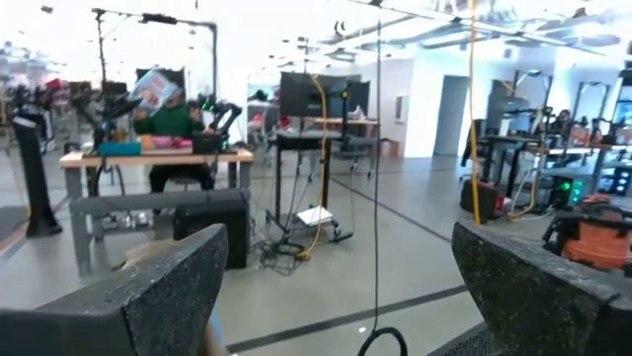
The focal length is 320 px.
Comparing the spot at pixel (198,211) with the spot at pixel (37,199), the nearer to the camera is the spot at pixel (198,211).
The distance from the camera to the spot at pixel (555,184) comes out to 4.06 m.
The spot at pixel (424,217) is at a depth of 3.68 m.
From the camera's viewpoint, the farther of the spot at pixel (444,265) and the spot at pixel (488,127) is the spot at pixel (488,127).
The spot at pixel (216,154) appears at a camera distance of 2.41 m.
